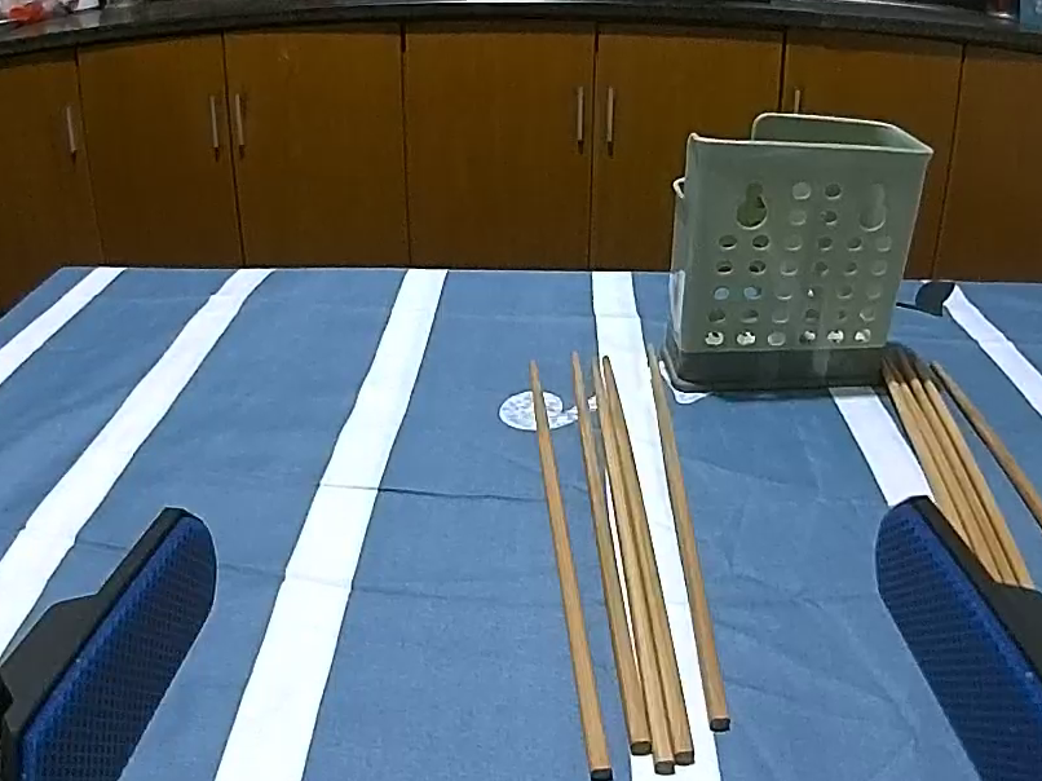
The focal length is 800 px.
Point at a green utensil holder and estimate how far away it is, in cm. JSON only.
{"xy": [790, 255], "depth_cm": 41.6}
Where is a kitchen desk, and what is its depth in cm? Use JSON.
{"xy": [343, 605], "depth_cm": 28.9}
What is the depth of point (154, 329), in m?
0.491
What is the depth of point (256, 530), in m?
0.325
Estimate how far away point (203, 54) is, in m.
1.531
